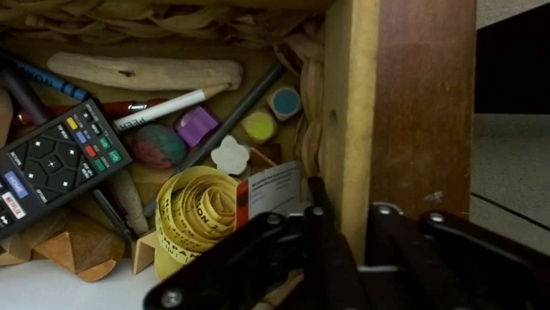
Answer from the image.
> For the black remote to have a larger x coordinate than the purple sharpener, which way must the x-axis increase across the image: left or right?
left
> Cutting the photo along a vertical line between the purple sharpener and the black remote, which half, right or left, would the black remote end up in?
left
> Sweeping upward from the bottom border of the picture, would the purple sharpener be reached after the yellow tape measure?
yes
